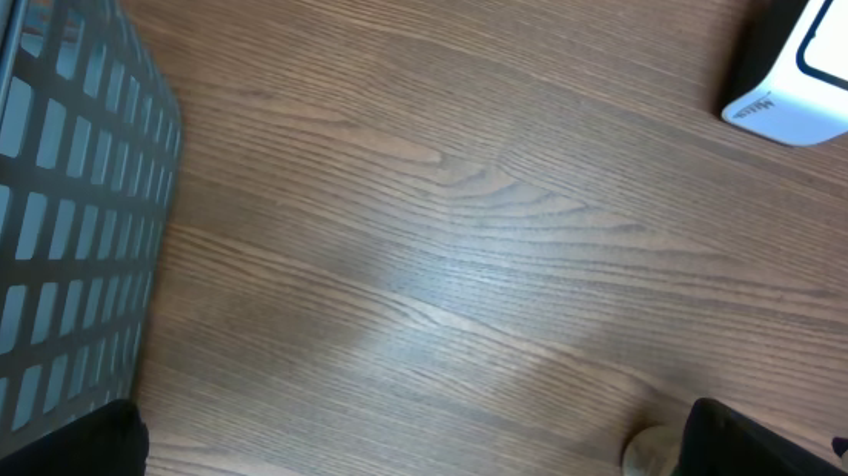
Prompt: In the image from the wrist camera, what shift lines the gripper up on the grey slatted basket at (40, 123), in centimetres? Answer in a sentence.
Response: The move is 12 cm left and 4 cm up.

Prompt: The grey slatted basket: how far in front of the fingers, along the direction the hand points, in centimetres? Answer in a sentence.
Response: The grey slatted basket is 10 cm ahead.

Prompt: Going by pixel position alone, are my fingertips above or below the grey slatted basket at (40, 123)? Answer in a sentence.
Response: The fingertips appear below the grey slatted basket at (40, 123) in the photo.

